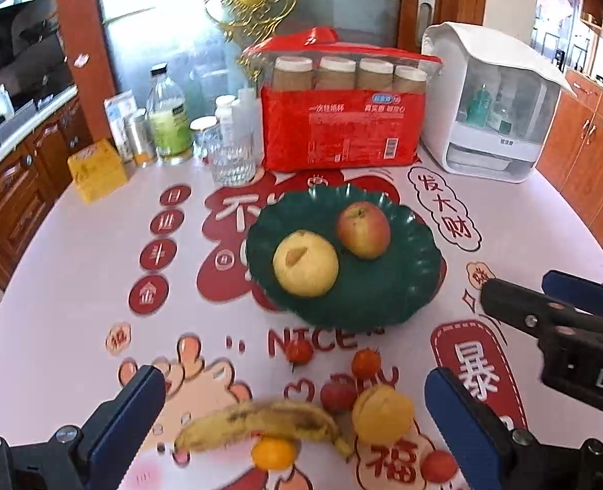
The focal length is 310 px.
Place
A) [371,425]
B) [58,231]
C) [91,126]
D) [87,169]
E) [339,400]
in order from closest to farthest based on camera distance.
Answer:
[371,425]
[339,400]
[58,231]
[87,169]
[91,126]

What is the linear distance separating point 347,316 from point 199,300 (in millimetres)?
168

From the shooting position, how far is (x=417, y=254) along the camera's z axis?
37.3 centimetres

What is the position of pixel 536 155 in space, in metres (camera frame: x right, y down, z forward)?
(0.479, -0.200, 0.482)

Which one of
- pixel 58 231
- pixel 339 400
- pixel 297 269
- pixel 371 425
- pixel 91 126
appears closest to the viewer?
pixel 371 425

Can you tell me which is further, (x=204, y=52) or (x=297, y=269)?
(x=204, y=52)

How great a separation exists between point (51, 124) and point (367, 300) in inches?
70.48

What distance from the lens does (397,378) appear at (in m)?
0.277

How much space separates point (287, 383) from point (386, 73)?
1.507 ft

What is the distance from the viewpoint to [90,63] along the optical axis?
449mm

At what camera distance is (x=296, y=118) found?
443 millimetres

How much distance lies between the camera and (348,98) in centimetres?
43.3

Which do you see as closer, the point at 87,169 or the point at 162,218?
the point at 162,218

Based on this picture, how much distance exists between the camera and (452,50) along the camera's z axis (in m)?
0.408

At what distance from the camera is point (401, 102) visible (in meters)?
0.452

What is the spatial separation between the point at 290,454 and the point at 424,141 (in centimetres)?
60.2

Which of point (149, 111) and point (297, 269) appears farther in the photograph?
point (149, 111)

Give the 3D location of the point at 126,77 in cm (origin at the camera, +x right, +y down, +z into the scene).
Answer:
(-36.3, -37.0, 51.3)

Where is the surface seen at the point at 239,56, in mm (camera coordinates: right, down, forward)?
(-120, -386, 534)

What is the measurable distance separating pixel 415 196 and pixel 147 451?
51.1cm

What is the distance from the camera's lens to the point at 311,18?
494mm

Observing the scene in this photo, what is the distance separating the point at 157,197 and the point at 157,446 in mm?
392

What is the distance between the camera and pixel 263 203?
464 millimetres
